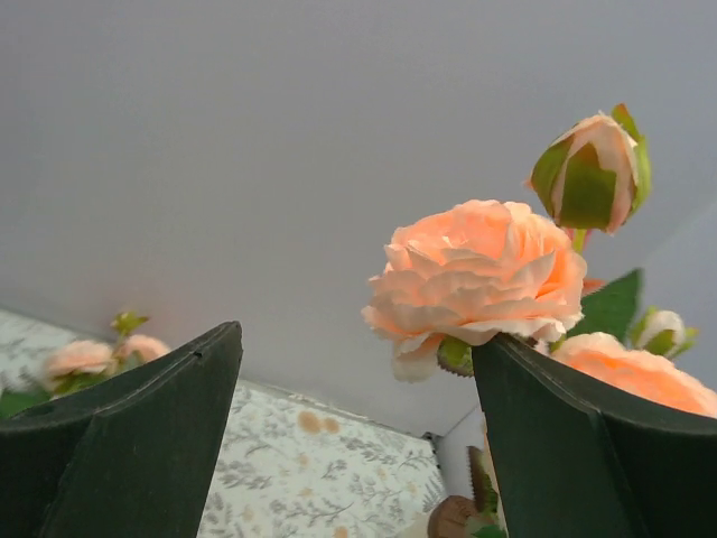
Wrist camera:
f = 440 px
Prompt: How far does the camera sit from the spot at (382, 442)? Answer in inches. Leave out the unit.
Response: 28.6

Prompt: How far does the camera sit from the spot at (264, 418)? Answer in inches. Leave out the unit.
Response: 24.7

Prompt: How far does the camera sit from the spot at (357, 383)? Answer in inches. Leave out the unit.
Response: 28.3

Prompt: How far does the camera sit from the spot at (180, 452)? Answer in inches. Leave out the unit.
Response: 3.9

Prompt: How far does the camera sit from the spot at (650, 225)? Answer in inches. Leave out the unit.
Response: 23.7

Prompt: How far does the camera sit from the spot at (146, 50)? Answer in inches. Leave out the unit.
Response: 16.3

